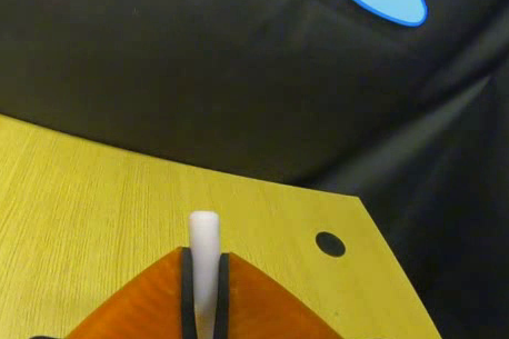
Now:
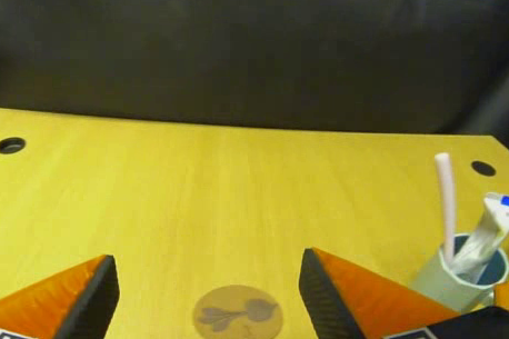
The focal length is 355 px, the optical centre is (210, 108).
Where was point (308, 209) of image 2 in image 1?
[54, 255]
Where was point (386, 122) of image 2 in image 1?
[218, 155]
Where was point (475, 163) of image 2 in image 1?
[321, 235]
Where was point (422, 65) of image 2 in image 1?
[284, 96]
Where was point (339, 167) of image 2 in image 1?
[124, 205]
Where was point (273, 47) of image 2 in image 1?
[81, 34]
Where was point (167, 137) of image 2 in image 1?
out of view
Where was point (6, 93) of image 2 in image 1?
out of view
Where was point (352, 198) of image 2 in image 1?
[117, 255]
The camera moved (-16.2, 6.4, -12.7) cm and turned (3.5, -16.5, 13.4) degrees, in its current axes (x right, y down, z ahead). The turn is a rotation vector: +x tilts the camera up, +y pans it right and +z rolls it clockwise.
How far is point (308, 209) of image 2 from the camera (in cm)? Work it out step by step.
In image 1: (54, 255)
Lens distortion: too large to triangulate
Depth ≈ 45.6 cm
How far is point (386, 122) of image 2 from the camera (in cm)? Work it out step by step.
In image 1: (218, 155)
Lens distortion: too large to triangulate
Depth ≈ 66.6 cm
